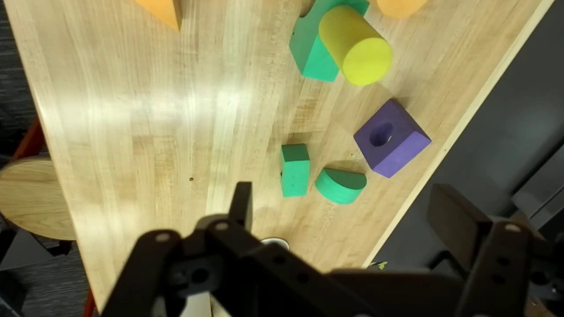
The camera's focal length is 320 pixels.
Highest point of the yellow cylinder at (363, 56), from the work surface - 150 mm.
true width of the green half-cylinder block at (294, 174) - 38 mm.
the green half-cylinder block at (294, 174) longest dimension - 80 mm.
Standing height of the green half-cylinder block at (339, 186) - 45 mm.
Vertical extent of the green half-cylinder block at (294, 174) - 39 mm.
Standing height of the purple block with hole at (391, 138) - 78 mm.
